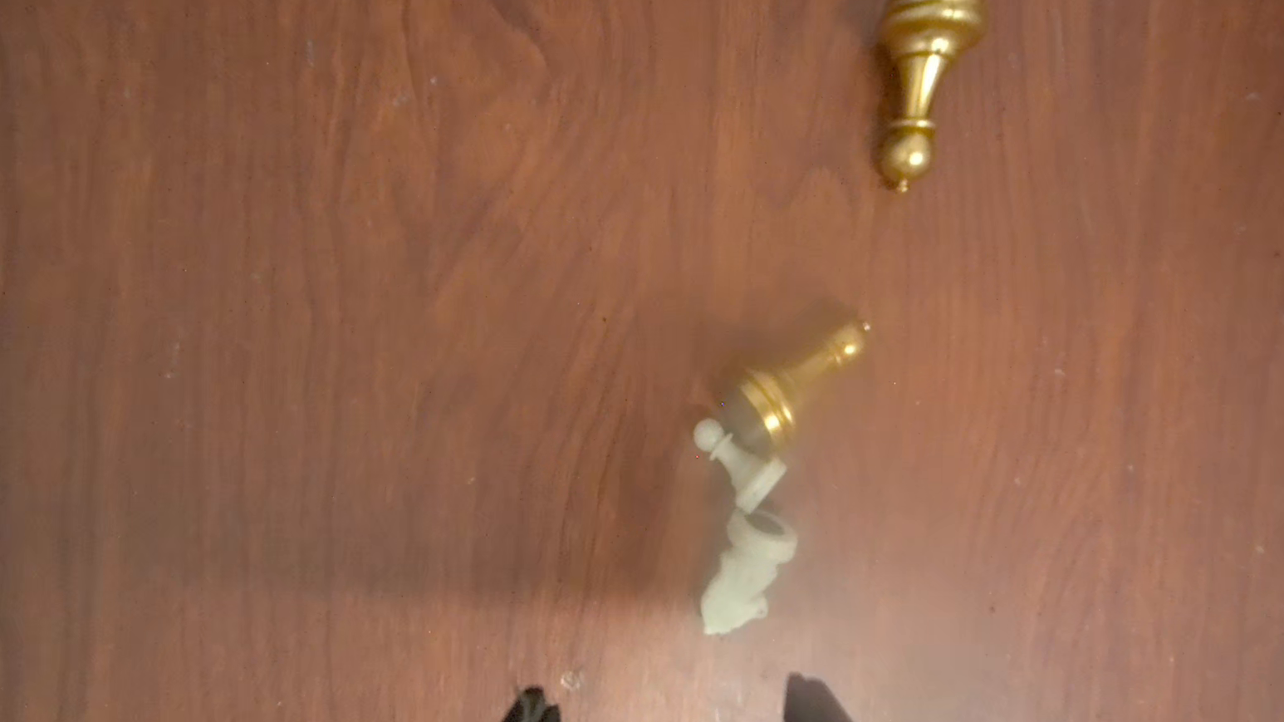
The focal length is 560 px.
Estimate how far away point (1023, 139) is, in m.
0.156
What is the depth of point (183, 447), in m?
0.150
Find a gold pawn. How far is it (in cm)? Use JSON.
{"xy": [935, 16], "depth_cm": 13.6}
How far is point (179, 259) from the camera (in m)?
0.150
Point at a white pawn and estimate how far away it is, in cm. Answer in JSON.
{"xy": [752, 473], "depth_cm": 14.1}
